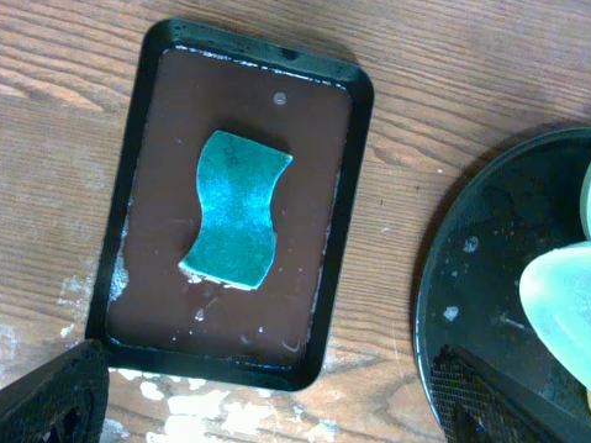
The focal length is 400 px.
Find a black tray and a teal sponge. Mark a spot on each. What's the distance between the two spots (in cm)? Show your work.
Black tray: at (491, 295), depth ≈ 38.3 cm
Teal sponge: at (232, 210), depth ≈ 34.3 cm
Difference across the image ≈ 25.8 cm
Depth difference = 38.3 − 34.3 = 4.0 cm
Distance = √(difference across the image² + depth difference²) = √(25.8² + 4.0²) = 26.1 cm
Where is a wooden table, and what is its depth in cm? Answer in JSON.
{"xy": [242, 400], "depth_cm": 35.6}
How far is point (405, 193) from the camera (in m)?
0.375
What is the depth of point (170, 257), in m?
0.341
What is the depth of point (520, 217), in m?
0.386
